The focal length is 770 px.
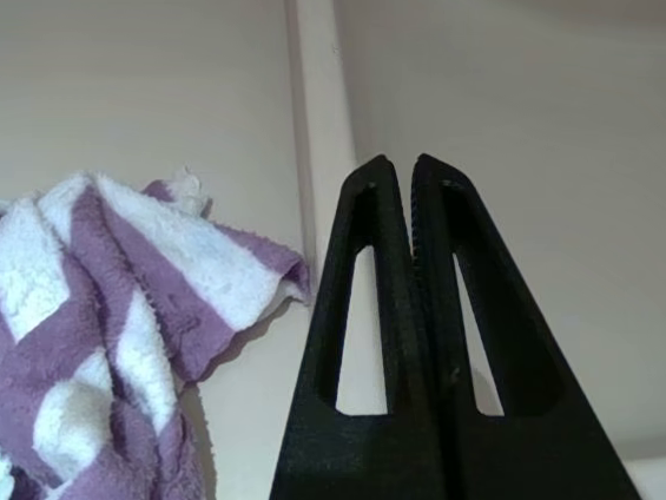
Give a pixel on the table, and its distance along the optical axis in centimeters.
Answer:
(87,32), 38.6 centimeters

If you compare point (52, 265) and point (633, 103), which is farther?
point (633, 103)

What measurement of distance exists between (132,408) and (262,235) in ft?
0.32

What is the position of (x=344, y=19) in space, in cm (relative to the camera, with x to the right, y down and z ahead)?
(0.4, -8.9, 29.3)

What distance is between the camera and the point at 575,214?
367 millimetres

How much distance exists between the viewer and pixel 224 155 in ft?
1.10

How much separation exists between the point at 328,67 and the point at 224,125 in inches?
3.63

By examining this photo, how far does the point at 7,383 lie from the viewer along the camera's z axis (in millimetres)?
226

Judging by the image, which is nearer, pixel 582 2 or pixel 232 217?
pixel 232 217

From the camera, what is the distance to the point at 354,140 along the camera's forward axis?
251mm

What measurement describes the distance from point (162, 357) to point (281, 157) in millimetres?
118

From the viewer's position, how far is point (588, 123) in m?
0.40

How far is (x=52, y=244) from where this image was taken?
256 mm

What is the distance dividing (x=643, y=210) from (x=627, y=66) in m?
0.10

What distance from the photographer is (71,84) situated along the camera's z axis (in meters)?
0.36

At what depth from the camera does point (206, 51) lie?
0.37 metres

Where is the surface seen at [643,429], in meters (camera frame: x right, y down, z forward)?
(0.123, 0.071, 0.308)
